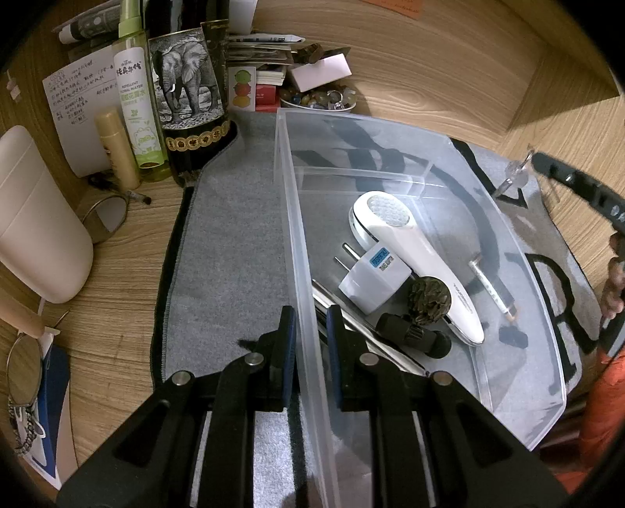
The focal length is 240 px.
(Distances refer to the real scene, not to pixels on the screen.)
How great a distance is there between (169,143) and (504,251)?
0.953 feet

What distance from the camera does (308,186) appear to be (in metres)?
0.218

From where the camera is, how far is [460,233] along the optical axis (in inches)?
7.51

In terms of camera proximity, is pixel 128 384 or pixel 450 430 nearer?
pixel 450 430

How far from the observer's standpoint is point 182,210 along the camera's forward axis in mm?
200

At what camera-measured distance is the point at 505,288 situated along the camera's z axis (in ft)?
0.463

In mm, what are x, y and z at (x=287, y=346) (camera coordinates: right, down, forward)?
(-9, 33, 81)

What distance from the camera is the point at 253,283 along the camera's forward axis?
0.166m

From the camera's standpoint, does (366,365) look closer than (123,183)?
Yes

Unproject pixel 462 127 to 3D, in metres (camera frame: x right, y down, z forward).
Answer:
(0.320, -0.268, 0.388)

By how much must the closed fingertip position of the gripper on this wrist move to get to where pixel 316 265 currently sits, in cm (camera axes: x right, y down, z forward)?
(0.3, -2.5, 4.9)

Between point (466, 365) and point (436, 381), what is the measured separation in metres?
0.129

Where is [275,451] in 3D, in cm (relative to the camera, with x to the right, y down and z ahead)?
(-2.2, 11.7, 10.4)

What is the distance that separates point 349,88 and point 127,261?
13.66 inches

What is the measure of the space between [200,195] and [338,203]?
12.6 cm

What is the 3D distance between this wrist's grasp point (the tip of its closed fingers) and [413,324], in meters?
0.063

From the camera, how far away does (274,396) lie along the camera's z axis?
0.065m

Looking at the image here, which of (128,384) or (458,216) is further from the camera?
(458,216)

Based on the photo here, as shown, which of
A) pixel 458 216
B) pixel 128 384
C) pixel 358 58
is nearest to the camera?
pixel 128 384

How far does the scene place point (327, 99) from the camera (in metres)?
0.258

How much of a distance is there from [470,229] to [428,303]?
0.297 feet

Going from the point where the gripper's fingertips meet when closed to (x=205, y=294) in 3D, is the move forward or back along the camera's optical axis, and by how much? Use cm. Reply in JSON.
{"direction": "forward", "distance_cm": 2.6}

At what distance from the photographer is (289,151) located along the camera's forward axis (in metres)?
0.130

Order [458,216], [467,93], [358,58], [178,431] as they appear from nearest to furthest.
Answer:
[178,431], [458,216], [358,58], [467,93]

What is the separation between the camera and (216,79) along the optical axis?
0.144 m

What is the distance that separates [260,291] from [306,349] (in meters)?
0.091

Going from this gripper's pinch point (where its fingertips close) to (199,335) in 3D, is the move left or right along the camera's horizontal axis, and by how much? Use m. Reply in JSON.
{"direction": "left", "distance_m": 0.074}
